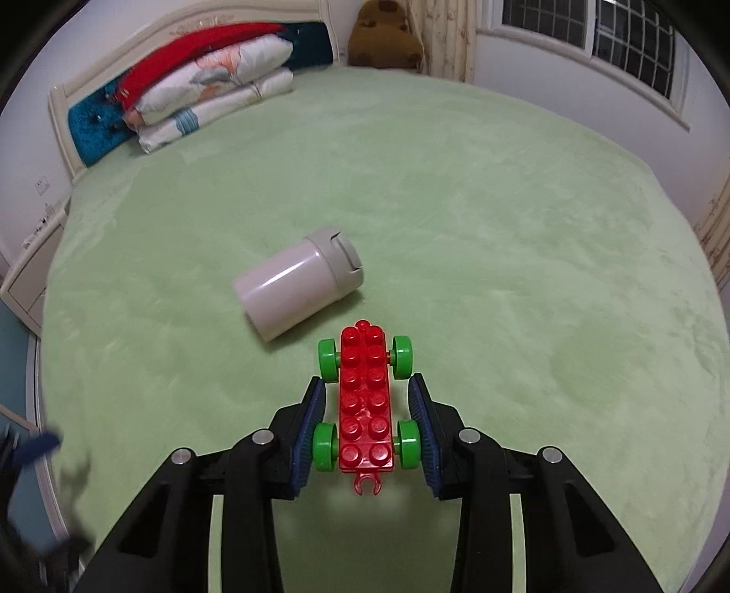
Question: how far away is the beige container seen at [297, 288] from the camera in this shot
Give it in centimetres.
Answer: 15.6 cm

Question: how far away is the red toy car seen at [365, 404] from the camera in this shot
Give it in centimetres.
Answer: 9.9 cm

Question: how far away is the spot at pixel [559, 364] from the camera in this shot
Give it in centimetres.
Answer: 15.9 cm

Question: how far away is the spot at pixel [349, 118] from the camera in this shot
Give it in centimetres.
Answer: 48.3 cm

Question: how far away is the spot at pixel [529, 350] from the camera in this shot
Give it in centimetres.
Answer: 16.7 cm

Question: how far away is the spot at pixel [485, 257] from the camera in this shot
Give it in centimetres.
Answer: 21.9 cm

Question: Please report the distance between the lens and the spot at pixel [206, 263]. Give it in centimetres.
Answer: 22.6 cm

